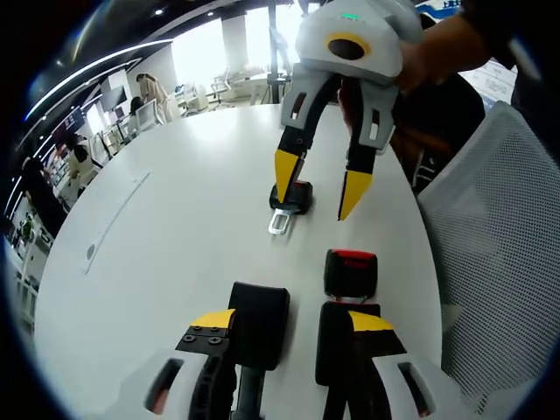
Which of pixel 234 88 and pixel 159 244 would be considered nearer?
pixel 159 244

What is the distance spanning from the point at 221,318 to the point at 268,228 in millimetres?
138

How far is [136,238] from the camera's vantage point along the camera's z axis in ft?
0.71

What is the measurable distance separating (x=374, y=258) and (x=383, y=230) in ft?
0.23

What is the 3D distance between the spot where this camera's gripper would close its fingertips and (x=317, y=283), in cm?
6.5

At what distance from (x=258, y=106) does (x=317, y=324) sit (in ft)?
2.20

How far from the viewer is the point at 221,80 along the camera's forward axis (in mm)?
2729

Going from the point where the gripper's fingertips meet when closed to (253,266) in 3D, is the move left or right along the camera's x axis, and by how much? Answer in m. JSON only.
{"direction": "left", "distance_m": 0.040}

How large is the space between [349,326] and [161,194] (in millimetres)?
342

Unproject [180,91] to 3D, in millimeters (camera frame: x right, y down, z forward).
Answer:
(-2239, -2731, 2677)

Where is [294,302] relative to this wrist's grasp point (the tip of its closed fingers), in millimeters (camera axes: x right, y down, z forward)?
(3, 18, 49)

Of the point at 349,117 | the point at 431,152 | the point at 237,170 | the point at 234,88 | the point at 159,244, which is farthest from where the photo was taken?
the point at 234,88

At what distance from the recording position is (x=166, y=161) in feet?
1.18

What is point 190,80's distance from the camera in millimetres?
2615

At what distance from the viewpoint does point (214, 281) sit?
17.9cm

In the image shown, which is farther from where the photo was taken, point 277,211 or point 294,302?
point 277,211

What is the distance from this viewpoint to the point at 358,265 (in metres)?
0.15

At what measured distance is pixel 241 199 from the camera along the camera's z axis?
0.25 metres

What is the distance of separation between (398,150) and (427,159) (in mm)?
138

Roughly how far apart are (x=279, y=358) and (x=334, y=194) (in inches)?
8.34

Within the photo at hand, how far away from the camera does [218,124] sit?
1.553ft

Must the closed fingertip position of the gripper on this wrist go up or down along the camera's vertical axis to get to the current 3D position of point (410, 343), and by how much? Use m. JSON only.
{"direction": "down", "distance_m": 0.063}

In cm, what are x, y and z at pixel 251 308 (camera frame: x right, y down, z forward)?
(-2.9, 6.9, 13.5)

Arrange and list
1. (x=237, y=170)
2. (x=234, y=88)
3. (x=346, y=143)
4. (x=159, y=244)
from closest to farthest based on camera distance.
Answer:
(x=159, y=244)
(x=237, y=170)
(x=346, y=143)
(x=234, y=88)

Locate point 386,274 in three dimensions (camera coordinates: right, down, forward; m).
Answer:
(0.107, 0.057, 0.175)

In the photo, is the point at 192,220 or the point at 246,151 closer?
the point at 192,220

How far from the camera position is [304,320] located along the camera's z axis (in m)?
0.15
